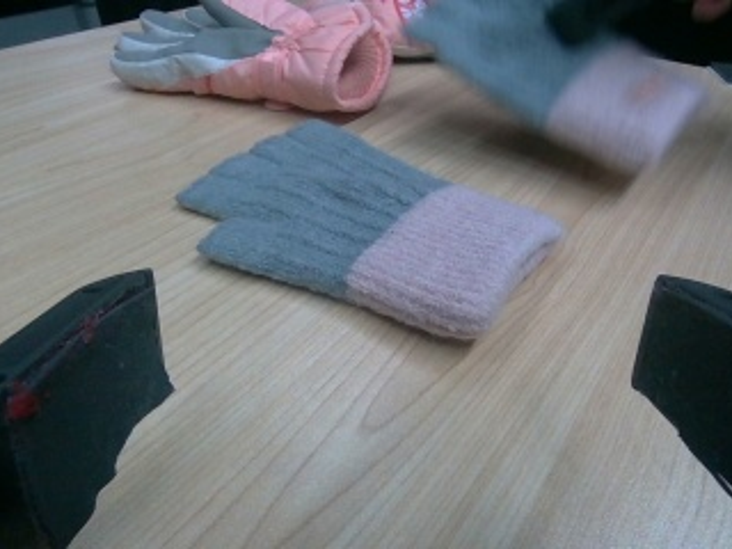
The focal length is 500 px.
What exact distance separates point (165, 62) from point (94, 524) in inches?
11.59

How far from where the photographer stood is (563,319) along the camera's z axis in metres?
0.180

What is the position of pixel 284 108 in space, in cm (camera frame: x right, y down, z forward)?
(-5.3, -10.7, 31.9)

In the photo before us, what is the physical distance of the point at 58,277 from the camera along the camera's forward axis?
0.625ft

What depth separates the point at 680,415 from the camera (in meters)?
0.084

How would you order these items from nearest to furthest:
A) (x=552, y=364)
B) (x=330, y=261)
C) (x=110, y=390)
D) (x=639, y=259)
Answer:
(x=110, y=390) → (x=552, y=364) → (x=330, y=261) → (x=639, y=259)

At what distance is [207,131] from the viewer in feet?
0.970

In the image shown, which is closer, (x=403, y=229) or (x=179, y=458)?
(x=179, y=458)

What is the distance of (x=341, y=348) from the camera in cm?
16.6

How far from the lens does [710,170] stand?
26.9 centimetres

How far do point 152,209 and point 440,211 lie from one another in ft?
0.436

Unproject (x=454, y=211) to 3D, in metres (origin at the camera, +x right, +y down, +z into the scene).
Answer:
(0.035, -0.025, 0.198)

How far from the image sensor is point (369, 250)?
18.7 centimetres

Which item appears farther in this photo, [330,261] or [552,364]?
[330,261]

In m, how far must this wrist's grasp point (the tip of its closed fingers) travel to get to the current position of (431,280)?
0.058

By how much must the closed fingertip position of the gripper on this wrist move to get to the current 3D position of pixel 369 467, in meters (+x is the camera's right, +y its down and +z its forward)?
(-0.006, 0.045, 0.020)

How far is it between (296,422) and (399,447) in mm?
30

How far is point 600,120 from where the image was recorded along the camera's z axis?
0.238 metres

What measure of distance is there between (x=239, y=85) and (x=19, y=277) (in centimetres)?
18.2

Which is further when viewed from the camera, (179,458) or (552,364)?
(552,364)

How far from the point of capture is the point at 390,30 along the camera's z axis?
0.375 meters

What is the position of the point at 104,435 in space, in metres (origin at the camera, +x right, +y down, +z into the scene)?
(-0.040, 0.024, 0.073)

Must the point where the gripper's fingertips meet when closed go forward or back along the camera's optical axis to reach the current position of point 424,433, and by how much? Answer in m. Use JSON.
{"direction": "forward", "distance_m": 0.028}

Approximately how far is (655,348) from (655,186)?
20.0 centimetres

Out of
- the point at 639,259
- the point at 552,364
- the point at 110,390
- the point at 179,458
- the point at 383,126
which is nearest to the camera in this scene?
the point at 110,390

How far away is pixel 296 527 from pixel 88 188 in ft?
0.660

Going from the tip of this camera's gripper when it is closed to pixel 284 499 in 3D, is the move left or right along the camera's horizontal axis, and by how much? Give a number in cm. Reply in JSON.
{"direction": "left", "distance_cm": 2.7}
